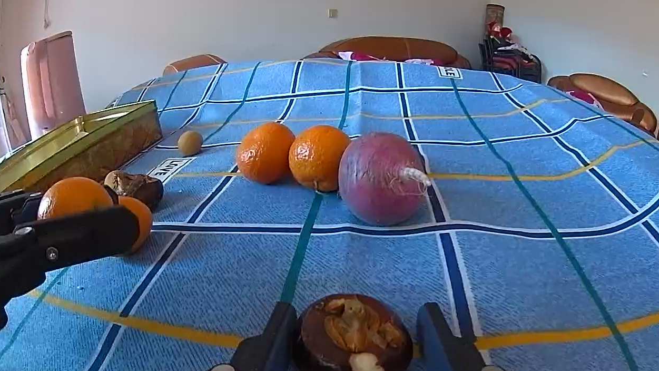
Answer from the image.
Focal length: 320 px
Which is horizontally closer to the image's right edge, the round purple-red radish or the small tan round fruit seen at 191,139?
The round purple-red radish.
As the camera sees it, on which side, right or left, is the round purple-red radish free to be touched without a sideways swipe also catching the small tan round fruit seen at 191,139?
Right.
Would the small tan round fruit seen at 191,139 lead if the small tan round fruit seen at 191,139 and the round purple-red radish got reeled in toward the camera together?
No.
